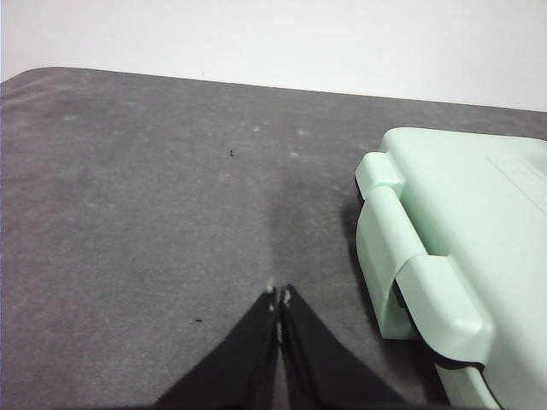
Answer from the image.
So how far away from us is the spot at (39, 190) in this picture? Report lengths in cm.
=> 35.4 cm
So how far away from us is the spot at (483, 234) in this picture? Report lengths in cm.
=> 21.3 cm
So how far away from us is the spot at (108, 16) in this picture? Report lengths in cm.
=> 61.8 cm
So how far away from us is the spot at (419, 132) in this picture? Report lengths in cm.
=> 33.3 cm
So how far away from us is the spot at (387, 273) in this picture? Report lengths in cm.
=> 23.3 cm
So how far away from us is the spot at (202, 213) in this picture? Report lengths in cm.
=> 35.2 cm
